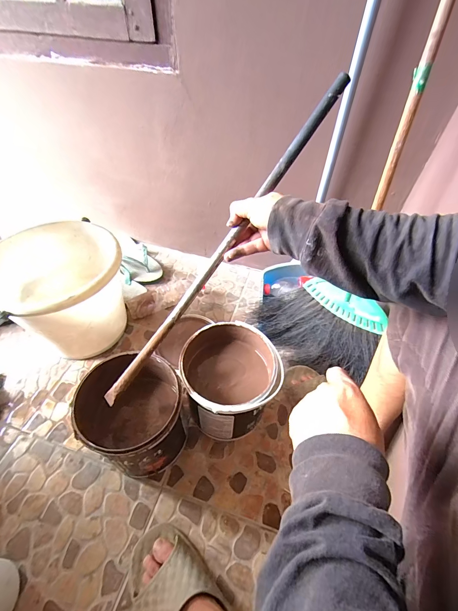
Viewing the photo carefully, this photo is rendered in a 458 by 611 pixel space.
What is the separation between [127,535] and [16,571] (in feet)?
0.59

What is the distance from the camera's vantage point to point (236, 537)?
52.0 centimetres

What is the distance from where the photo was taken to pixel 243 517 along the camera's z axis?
1.770 feet

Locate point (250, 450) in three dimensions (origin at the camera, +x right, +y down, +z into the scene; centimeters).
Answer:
(4.6, 30.6, 61.5)

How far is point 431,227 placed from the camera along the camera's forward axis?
28.9 centimetres

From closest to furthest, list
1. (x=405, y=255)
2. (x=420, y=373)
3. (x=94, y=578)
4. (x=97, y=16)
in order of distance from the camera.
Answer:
(x=405, y=255)
(x=420, y=373)
(x=94, y=578)
(x=97, y=16)

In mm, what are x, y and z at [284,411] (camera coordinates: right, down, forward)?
(127, 243, 665)

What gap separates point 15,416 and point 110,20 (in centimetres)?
92.7

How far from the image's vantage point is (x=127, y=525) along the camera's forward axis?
20.93 inches

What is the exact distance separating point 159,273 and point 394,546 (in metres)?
0.89

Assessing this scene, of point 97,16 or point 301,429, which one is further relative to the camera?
point 97,16

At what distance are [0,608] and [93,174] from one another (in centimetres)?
100.2

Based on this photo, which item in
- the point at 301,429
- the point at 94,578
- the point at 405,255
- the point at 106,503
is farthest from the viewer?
the point at 106,503

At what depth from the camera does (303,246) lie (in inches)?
13.17

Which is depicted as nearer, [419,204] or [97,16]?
[419,204]

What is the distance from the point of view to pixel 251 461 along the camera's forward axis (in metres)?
0.60

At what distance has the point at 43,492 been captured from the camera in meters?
0.56

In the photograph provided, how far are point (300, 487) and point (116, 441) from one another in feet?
1.42

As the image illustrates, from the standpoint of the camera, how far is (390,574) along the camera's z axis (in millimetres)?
163

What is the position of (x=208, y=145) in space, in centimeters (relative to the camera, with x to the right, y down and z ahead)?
(-5.5, -42.9, 78.3)

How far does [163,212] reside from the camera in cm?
95.7

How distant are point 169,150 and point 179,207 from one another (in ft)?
0.55
